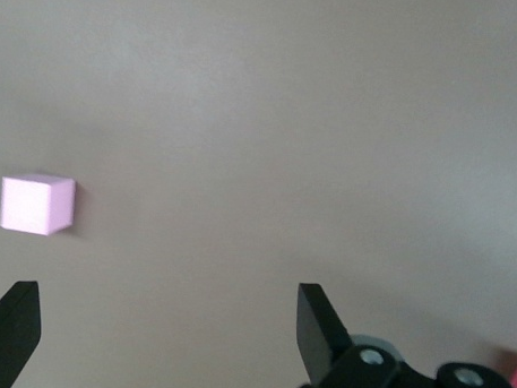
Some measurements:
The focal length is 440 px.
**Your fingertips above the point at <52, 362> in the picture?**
yes

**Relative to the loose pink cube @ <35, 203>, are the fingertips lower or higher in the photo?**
lower

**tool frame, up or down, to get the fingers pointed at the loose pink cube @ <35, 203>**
down

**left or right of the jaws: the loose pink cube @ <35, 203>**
left

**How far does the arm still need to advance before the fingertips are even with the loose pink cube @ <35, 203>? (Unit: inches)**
13.6 inches

